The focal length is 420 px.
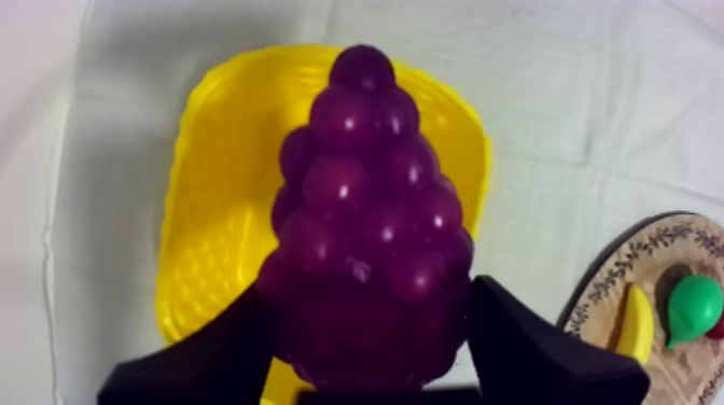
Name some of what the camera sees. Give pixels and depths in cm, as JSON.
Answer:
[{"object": "yellow basket", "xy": [210, 226], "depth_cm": 30.1}]

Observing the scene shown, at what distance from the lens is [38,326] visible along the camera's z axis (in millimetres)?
358

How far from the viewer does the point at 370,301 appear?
11.2 centimetres

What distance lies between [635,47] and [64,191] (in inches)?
24.27

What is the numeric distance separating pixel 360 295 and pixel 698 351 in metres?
0.53

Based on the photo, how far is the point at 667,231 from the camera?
0.35 meters

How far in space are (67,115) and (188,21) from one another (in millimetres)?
161

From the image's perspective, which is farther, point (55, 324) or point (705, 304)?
point (55, 324)

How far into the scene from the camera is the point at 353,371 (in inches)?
4.51

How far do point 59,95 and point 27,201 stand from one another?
122mm

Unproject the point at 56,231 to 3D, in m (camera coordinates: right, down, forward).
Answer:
(-0.321, 0.027, 0.351)

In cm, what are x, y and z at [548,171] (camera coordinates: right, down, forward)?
(17.3, -3.1, 35.8)

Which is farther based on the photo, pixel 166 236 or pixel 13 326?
pixel 13 326

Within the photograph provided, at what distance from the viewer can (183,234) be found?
261mm

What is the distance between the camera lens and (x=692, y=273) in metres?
0.36

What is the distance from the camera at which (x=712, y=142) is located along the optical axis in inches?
14.10

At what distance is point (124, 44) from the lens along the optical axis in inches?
13.38
